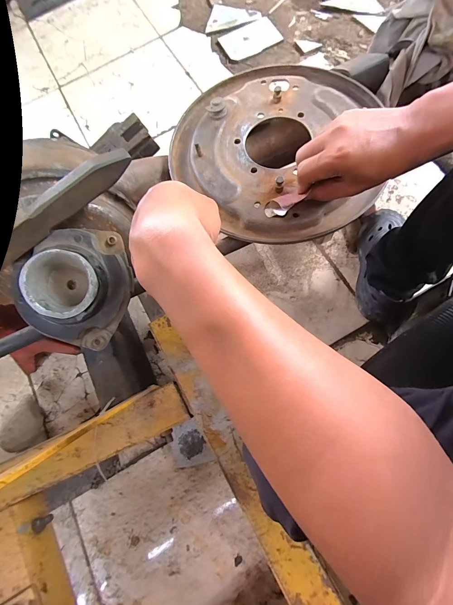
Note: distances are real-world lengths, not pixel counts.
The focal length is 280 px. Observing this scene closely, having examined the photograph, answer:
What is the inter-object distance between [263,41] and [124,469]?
1303mm

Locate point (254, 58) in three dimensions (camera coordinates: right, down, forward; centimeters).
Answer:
(9.3, -79.7, 91.2)

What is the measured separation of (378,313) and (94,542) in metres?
0.757

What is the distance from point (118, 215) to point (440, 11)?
0.521m

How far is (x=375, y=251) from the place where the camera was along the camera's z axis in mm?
568

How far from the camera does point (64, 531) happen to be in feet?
1.865

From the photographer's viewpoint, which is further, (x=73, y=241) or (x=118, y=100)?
(x=118, y=100)

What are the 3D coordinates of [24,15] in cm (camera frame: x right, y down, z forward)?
(-70.7, -100.3, 97.7)

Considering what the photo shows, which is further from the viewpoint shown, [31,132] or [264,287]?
[31,132]

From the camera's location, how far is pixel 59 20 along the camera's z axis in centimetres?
97.9

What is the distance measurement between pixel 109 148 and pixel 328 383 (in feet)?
2.176

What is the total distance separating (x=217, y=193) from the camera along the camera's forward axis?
14.47 inches

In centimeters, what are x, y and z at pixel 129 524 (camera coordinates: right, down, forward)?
(-19.8, 45.5, 57.3)

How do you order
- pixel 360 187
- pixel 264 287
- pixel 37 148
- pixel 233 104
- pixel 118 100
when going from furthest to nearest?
pixel 118 100
pixel 264 287
pixel 233 104
pixel 37 148
pixel 360 187

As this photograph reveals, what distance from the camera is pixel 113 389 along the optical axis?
0.507 m

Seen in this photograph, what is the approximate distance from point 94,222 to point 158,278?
0.256 m

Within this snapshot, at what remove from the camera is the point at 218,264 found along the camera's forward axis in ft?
0.542

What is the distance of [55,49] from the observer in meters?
0.951

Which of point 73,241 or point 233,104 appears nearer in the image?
point 73,241

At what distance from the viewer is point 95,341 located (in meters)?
0.334

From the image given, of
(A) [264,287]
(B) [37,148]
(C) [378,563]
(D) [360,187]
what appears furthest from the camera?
(A) [264,287]

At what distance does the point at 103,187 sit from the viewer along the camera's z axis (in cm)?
31.0

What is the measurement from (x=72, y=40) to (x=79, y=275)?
1.133m
